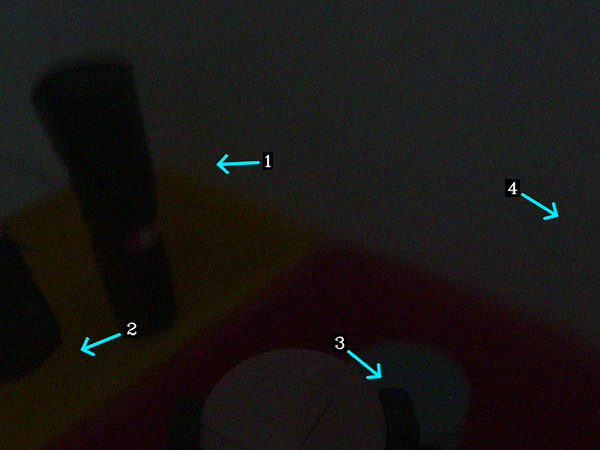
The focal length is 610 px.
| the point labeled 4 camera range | 27.7 centimeters |
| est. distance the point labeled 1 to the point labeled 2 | 15.0 centimeters |
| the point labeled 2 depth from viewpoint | 36.9 centimeters |
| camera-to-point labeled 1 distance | 41.1 centimeters |
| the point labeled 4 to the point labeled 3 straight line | 11.1 centimeters |
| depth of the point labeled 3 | 23.7 centimeters |
